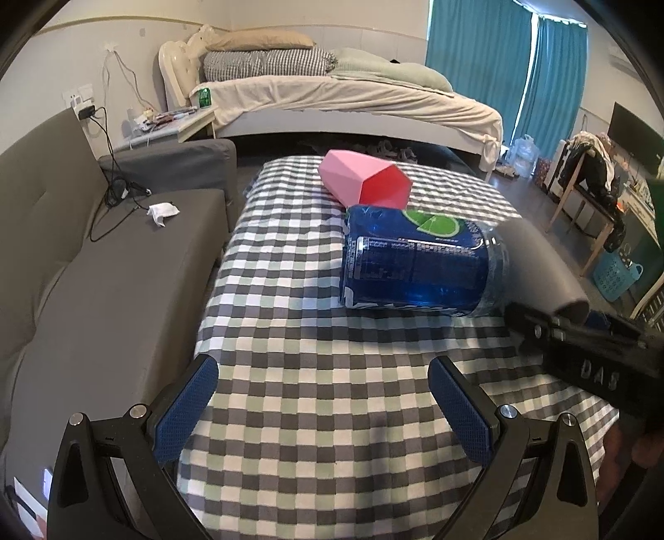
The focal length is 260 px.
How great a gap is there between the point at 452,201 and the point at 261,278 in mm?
269

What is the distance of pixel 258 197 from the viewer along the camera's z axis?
0.274 m

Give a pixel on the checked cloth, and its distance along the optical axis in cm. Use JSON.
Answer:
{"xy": [311, 416], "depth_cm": 13.0}

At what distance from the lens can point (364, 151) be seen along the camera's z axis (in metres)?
1.649

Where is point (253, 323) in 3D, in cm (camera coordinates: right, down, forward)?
(-4.7, 2.6, 16.8)

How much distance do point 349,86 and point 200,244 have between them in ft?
3.974

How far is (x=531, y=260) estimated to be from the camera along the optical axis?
0.136 meters

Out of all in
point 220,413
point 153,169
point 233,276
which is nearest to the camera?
point 220,413

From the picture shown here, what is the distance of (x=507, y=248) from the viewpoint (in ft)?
0.509

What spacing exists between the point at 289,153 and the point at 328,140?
1.096 feet

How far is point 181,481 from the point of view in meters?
0.095

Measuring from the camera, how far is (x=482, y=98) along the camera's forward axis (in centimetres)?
208.7

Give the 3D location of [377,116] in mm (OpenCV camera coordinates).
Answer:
(310, -956, 1199)

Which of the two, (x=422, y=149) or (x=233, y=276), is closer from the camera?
(x=233, y=276)

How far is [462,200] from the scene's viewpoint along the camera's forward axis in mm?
307

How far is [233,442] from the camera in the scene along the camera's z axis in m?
0.116

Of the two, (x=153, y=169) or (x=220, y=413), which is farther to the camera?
(x=153, y=169)

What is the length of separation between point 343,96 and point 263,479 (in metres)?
1.552
